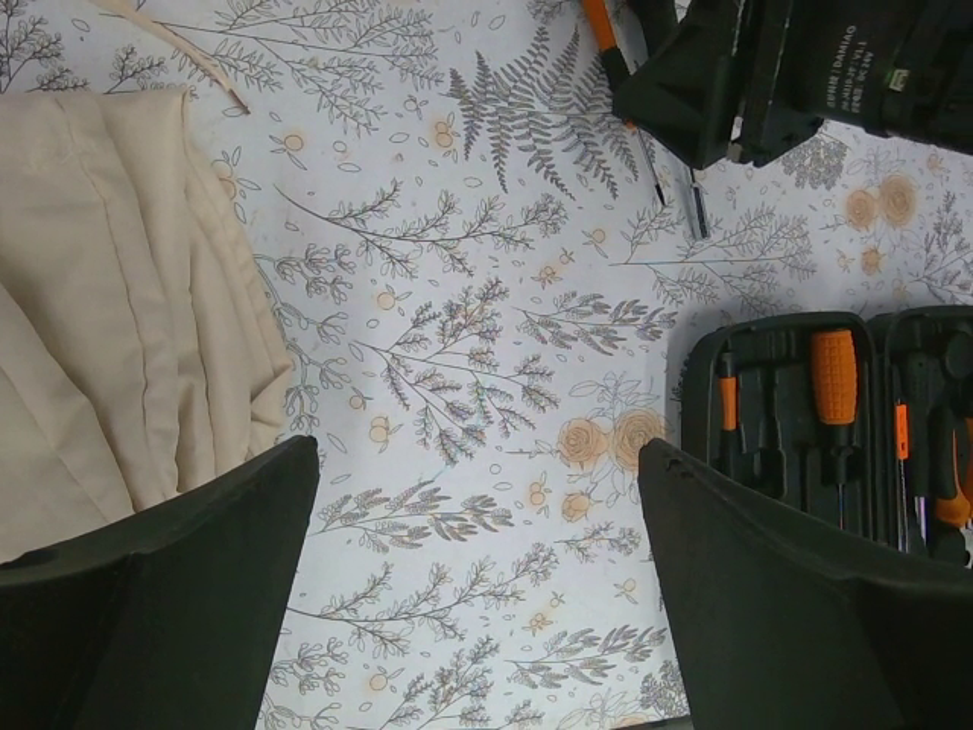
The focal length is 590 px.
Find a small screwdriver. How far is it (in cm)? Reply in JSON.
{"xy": [832, 349], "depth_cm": 38.1}
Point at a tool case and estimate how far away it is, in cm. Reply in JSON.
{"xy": [897, 464], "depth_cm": 40.4}
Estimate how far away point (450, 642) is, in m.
0.325
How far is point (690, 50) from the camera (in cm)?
26.4
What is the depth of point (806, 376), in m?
0.388
